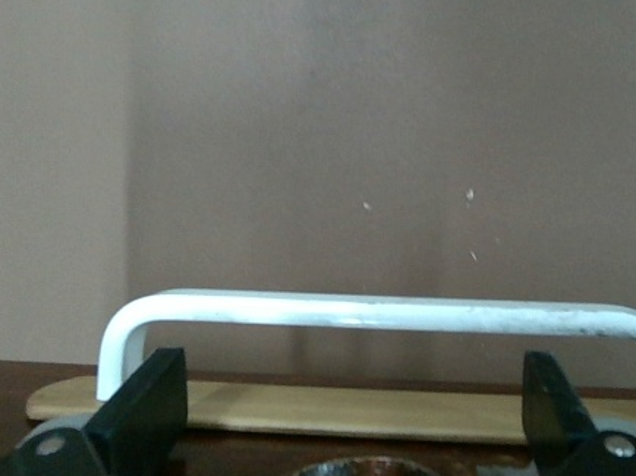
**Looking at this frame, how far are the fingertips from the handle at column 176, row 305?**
5.8 cm away.

